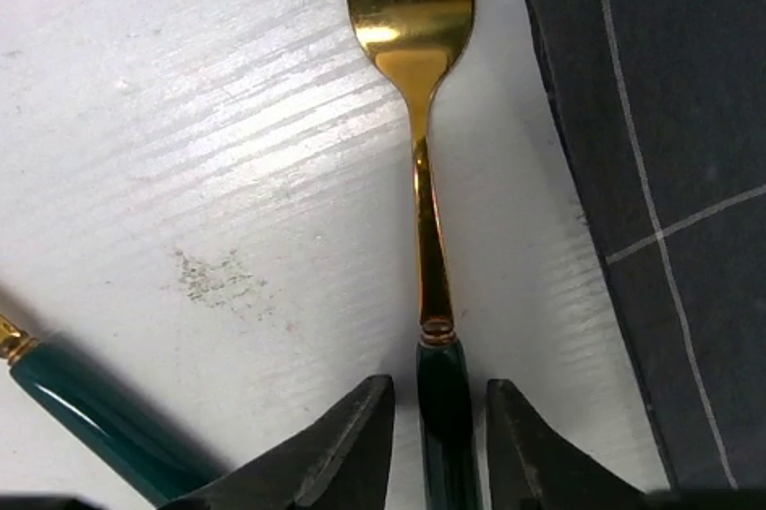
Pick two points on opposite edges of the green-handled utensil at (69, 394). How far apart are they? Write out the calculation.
Actual size ≈ 1.3 cm
Opposite edges: (53, 415), (92, 367)
Size in pixels = √((92 − 53)² + (415 − 367)²) = 62 px
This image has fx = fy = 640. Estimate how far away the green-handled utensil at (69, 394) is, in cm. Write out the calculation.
Depth = focal length × actual size / size in pixels = 640 × 1.3 / 62 = 13.4 cm
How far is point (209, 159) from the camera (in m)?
0.127
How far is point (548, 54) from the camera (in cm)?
11.5
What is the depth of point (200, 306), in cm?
14.0
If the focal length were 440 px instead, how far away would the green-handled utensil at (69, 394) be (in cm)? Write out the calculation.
Depth = focal length × actual size / size in pixels = 440 × 1.3 / 62 = 9.2 cm
